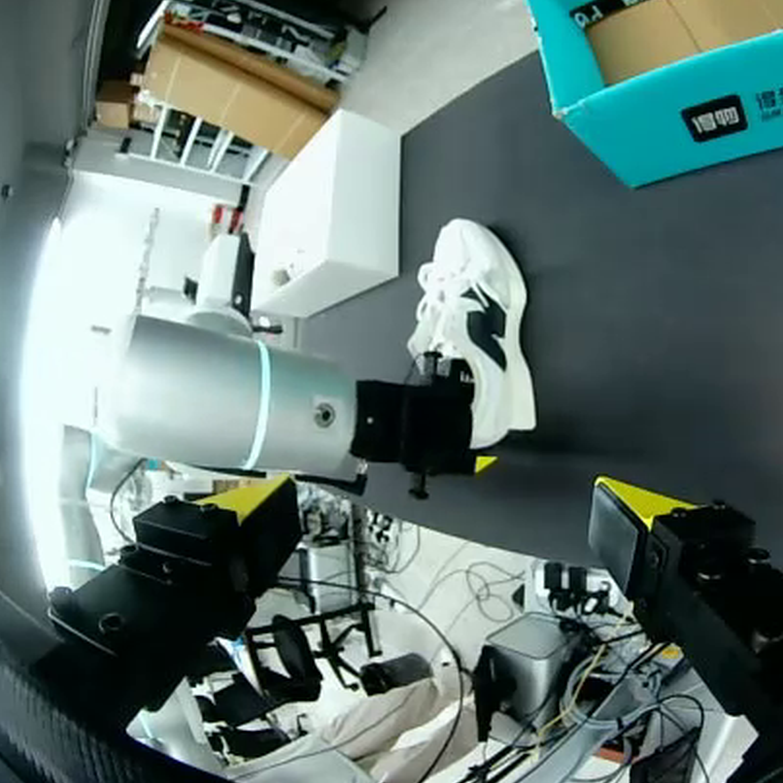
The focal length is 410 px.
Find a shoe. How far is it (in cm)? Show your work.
Position in the image: (475, 329)
Edges: (409, 338), (520, 330)
Size in pixels = √((520 - 409)² + (338 - 330)²) = 111 px
True size ≈ 13.0 cm
Depth = focal length · true size / size in pixels = 410 · 13.0 / 111 = 48.0 cm
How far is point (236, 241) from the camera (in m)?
1.651
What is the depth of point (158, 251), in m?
4.017
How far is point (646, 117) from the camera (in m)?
0.278
